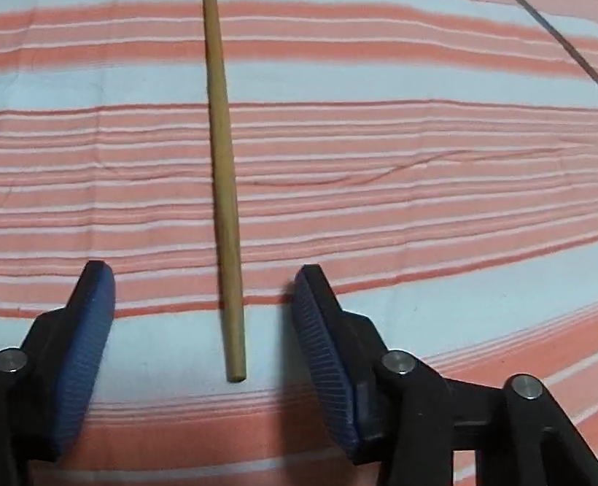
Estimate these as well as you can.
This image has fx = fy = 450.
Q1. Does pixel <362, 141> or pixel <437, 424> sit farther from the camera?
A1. pixel <362, 141>

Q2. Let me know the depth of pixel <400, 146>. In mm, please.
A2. about 174mm

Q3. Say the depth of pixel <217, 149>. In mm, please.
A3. about 154mm

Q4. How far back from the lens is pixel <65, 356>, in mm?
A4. about 76mm

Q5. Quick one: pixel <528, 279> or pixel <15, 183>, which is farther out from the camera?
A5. pixel <528, 279>

